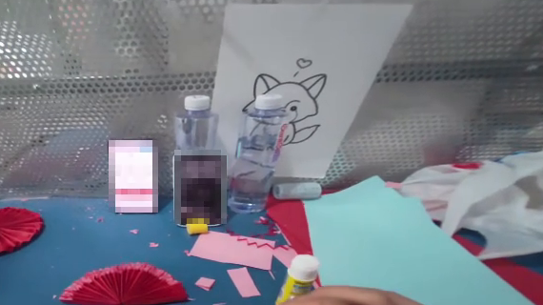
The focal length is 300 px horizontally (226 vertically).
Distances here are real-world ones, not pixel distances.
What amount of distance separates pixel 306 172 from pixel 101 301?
1.425 feet

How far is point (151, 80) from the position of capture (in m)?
0.45

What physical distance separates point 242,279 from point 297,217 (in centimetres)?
19.3

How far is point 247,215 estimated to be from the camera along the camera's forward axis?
50.5 cm

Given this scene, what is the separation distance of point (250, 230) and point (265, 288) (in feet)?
0.44

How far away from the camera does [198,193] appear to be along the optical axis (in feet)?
1.39

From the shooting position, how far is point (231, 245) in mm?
408

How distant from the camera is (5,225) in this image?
0.34 m

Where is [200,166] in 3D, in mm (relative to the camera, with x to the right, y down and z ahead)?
(-95, 22, 433)

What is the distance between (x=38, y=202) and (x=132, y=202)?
188 millimetres

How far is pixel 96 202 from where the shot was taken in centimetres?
48.1

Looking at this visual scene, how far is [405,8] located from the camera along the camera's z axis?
1.570 feet

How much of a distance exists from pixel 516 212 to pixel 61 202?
687mm

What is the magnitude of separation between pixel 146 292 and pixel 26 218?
28.0 cm

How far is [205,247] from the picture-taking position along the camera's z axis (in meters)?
0.39

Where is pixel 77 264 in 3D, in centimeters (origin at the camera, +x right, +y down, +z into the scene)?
(-23.9, 18.5, 30.8)

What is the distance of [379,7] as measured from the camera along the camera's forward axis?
18.59 inches

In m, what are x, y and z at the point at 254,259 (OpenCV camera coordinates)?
(-0.013, 0.182, 0.385)
